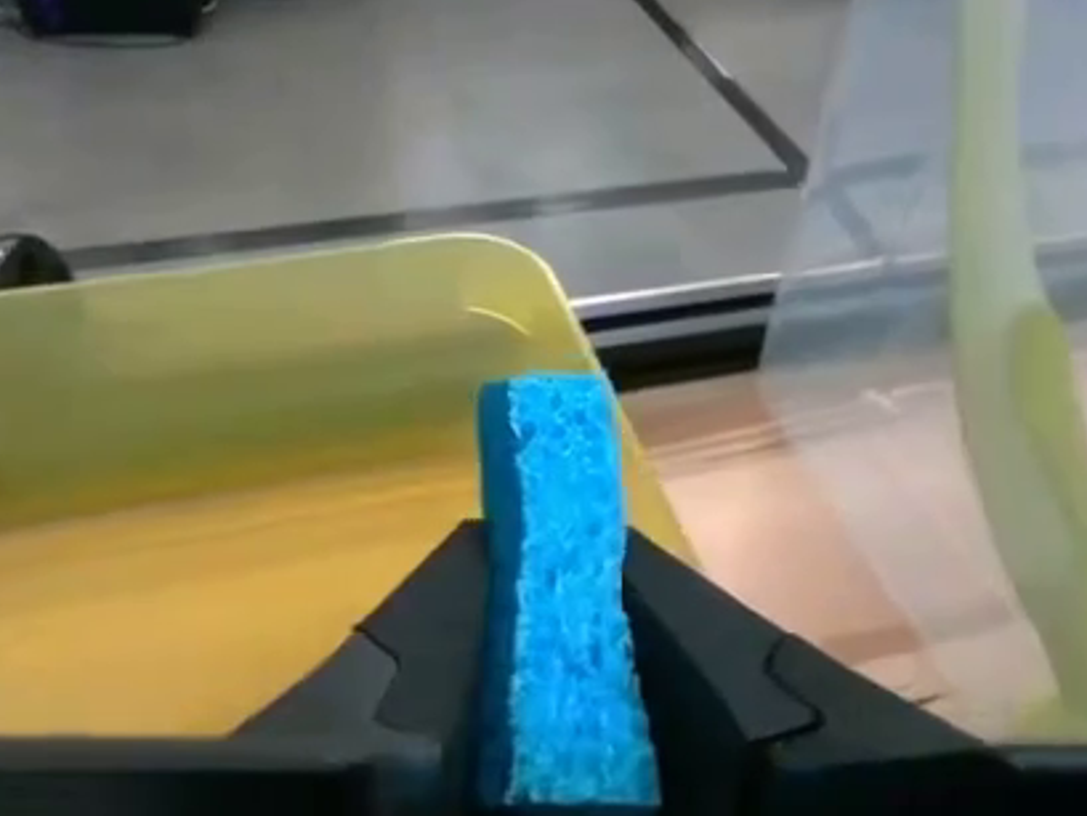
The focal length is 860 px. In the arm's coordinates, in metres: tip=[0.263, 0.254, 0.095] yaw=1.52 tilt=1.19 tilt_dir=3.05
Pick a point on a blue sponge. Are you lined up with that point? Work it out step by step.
Blue sponge: pixel (564, 596)
Going straight down, the gripper lands at: (558, 570)
Error right in the image: about -0.003 m
Error up in the image: about -0.018 m
Image right, in the arm's axes = (cos(yaw), sin(yaw)) = (cos(1.52), sin(1.52)) = (0.051, 0.999)
Image up, in the arm's axes = (-sin(yaw), cos(yaw)) = (-0.999, 0.051)
Move = error right * image right + error up * image up = -0.003 * (0.051, 0.999) + (-0.018) * (-0.999, 0.051) = (0.018, -0.004) m
Target = tip + move = (0.263, 0.254) + (0.018, -0.004) = (0.281, 0.250) m
Length of the move = sqrt(0.018^2 + (-0.004)^2) = 0.018 m
Lined up (within 0.02 m)? 0.018 < 0.02, so yes
